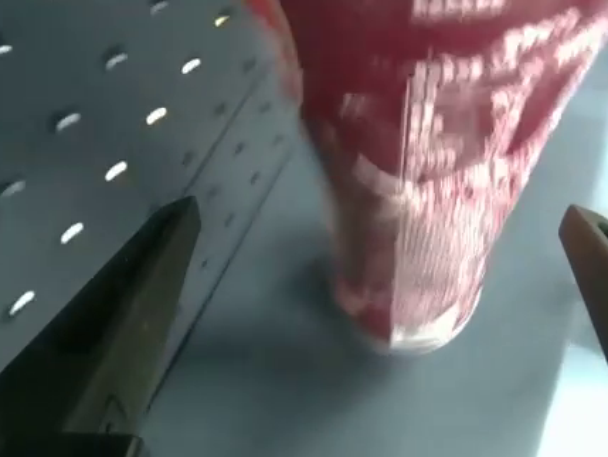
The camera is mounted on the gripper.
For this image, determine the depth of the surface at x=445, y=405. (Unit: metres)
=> 0.180
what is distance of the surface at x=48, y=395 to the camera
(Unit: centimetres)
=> 7.2
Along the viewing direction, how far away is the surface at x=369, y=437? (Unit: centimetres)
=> 17.8
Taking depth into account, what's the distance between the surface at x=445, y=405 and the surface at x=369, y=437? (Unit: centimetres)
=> 3.3
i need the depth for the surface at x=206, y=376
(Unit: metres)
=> 0.202
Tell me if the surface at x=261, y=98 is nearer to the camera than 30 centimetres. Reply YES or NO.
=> YES.
